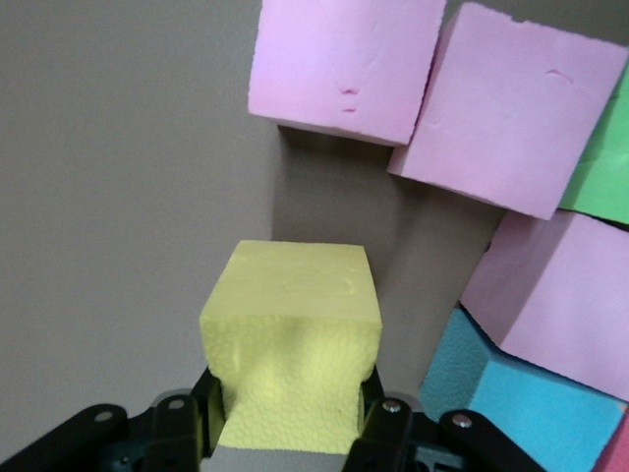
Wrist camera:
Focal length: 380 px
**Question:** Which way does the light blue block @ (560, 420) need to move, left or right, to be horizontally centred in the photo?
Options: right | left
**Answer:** left

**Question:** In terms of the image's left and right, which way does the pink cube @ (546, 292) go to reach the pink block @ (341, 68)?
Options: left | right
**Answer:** left

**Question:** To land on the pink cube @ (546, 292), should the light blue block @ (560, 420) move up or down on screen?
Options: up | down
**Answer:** up

